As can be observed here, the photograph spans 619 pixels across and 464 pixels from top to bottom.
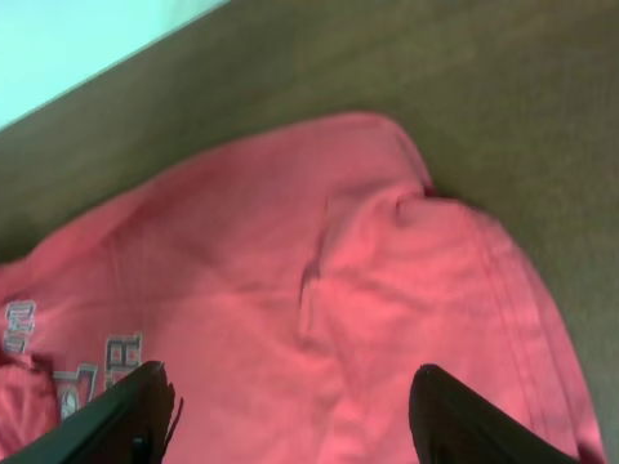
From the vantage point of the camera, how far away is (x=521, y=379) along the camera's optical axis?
246 mm

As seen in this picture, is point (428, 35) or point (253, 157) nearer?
point (428, 35)

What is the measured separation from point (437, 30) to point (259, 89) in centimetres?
14.7

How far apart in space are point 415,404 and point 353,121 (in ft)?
0.805

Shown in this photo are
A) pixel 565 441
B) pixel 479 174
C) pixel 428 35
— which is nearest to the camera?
pixel 565 441

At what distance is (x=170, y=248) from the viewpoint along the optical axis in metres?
0.371

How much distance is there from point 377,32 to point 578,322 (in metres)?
0.238

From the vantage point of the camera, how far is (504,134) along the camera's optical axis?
27.0cm

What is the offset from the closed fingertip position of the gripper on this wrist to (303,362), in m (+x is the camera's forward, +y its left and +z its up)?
(0.208, 0.000, -0.060)

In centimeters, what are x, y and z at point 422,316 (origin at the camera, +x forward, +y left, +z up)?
(26.8, -7.1, -5.3)

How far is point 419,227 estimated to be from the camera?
0.840 ft

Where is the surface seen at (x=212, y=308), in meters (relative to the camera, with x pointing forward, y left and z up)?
(0.342, 0.081, -0.063)

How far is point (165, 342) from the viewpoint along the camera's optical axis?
35.9cm

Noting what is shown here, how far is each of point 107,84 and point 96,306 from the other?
0.240 metres

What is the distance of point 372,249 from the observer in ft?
0.900

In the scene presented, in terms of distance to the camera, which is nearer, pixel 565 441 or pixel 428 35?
pixel 565 441

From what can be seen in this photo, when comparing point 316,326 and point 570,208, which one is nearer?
point 570,208

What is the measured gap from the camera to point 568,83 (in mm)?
259

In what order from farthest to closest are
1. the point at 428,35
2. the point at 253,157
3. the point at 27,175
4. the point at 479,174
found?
1. the point at 27,175
2. the point at 253,157
3. the point at 428,35
4. the point at 479,174

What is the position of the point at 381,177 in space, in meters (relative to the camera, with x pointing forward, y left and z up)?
(0.280, -0.047, 0.036)

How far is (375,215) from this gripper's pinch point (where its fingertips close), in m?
0.188

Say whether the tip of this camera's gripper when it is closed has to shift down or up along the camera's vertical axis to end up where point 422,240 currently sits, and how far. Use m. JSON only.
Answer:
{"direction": "up", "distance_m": 0.030}

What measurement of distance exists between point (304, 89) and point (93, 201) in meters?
0.255

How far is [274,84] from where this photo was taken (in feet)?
1.154

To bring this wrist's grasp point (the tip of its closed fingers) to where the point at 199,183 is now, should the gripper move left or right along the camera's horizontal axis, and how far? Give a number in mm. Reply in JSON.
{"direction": "left", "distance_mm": 92}

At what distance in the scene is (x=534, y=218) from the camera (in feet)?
0.839

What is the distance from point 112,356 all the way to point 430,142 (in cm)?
33.5
